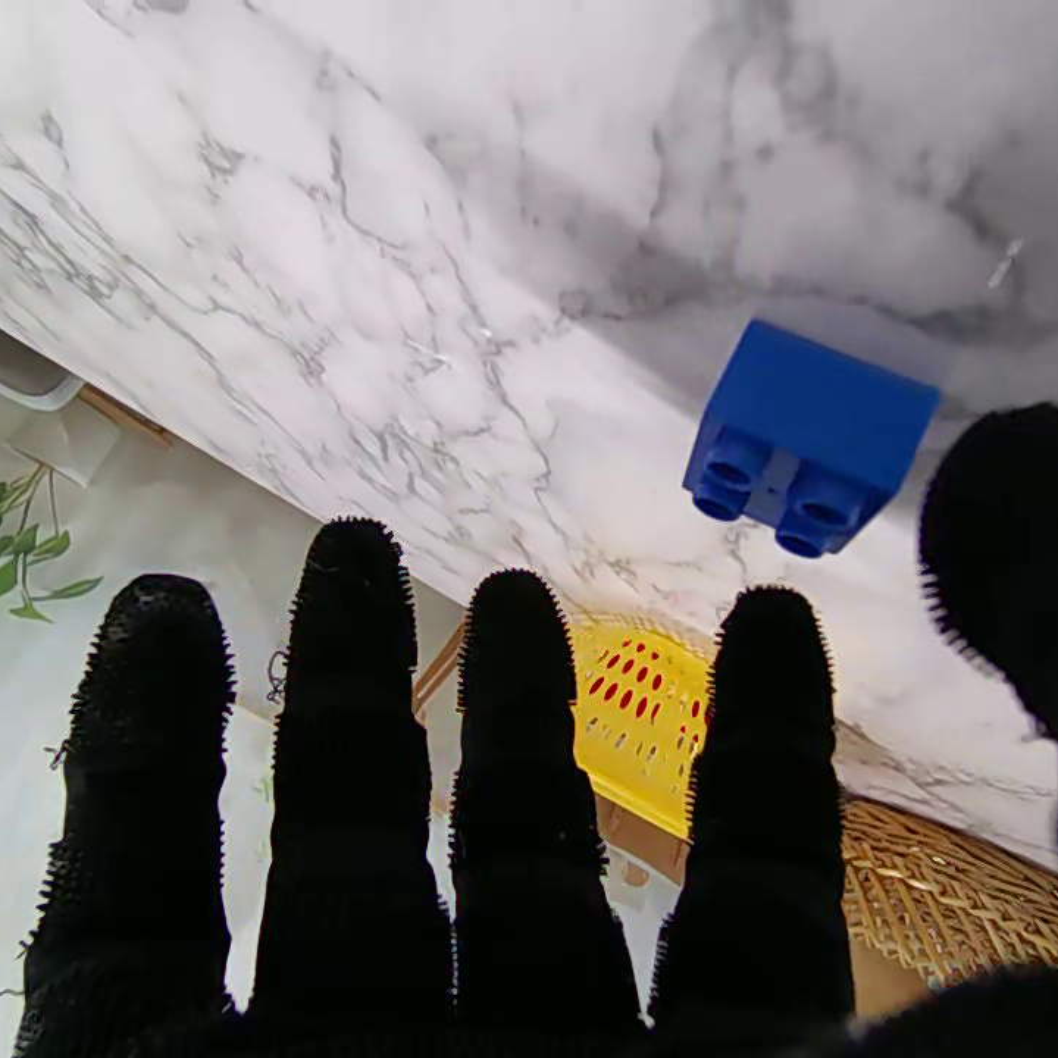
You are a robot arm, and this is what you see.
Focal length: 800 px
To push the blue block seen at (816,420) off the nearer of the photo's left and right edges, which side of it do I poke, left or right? left
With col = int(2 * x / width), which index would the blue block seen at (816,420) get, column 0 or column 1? column 1
